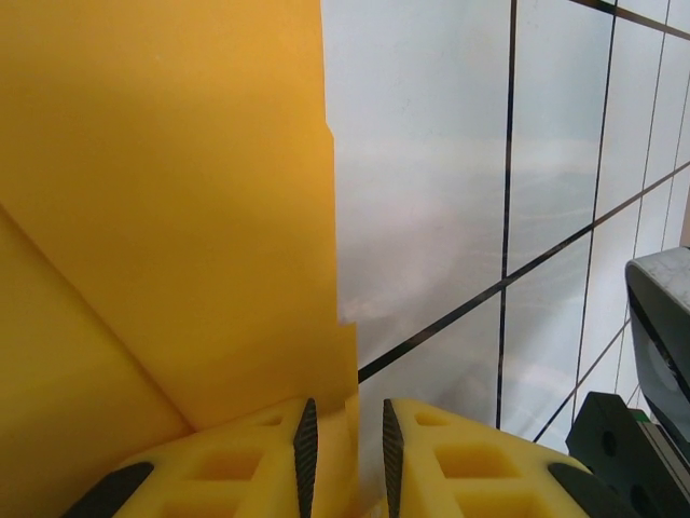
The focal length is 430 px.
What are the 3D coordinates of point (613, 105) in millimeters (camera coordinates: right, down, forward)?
(137, -79, 213)

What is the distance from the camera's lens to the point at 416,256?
11.7 centimetres

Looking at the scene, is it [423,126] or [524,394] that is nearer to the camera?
[423,126]

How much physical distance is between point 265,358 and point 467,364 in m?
0.09

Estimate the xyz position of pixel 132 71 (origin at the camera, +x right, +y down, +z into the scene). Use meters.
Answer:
(-0.030, -0.027, 0.060)

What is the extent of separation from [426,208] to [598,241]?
0.553ft

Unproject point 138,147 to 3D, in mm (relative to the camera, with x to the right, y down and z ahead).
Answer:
(-30, -17, 62)

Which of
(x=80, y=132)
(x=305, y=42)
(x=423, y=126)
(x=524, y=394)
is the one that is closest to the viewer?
(x=80, y=132)

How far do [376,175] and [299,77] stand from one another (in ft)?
0.10

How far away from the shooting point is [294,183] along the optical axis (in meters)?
0.08

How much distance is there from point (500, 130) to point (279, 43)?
8.8 cm

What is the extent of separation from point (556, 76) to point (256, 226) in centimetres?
14.2

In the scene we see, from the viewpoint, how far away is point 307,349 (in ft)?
0.30

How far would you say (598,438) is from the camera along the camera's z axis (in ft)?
0.40

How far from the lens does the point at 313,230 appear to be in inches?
3.47

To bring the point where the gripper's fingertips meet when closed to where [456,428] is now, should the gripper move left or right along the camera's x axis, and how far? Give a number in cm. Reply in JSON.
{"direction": "right", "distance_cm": 1.8}

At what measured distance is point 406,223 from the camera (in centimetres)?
11.2

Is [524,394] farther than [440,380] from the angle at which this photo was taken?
Yes

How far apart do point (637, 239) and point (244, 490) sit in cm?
33.2

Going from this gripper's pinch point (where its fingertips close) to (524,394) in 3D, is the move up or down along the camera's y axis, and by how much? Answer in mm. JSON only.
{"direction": "down", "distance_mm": 26}

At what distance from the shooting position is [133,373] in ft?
0.22

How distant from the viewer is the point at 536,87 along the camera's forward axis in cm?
15.0

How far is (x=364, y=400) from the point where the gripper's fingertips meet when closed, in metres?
0.02

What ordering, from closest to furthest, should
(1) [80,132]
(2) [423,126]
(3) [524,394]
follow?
(1) [80,132], (2) [423,126], (3) [524,394]

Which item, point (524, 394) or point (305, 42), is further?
point (524, 394)

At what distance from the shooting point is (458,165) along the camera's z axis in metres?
0.12

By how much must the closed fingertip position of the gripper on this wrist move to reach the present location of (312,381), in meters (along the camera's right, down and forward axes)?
(-0.008, -0.008, 0.000)
